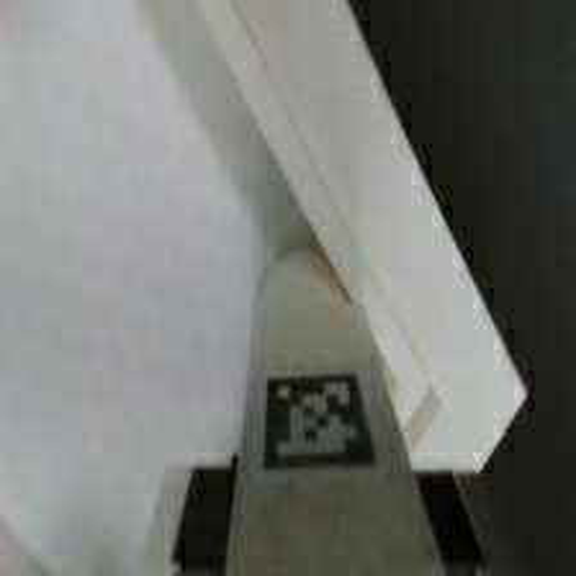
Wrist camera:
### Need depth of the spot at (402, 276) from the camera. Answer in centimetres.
11.4 cm.

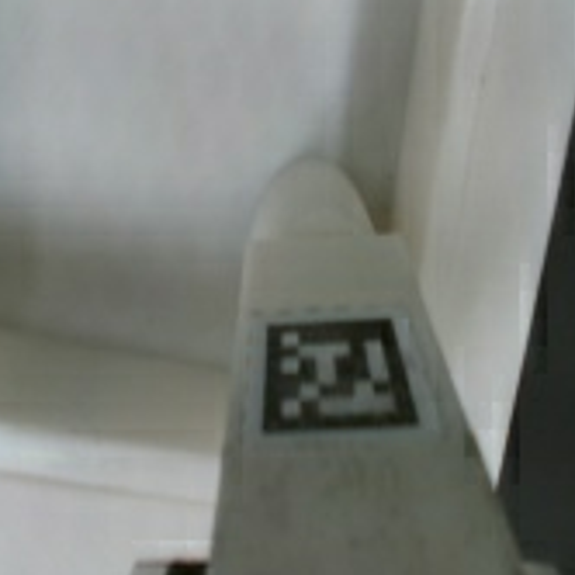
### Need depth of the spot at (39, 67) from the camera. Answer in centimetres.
12.9 cm.

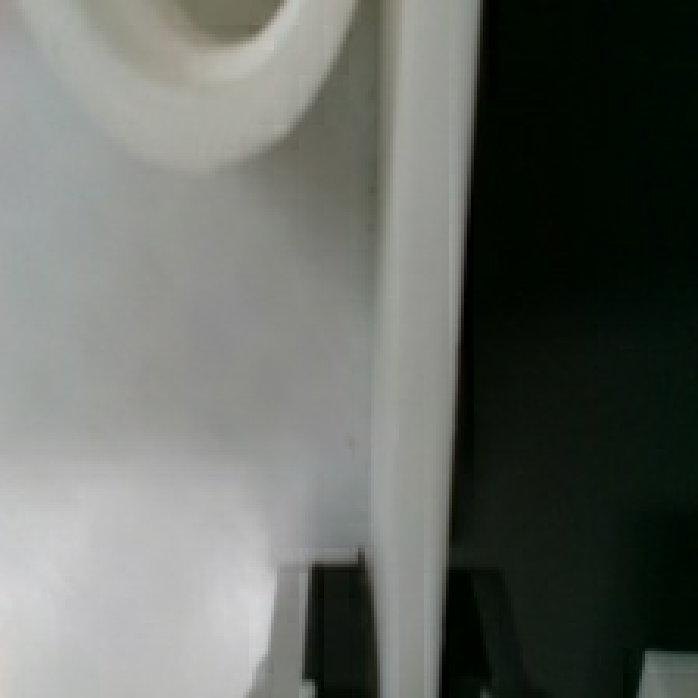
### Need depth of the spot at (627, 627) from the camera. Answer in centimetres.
10.8 cm.

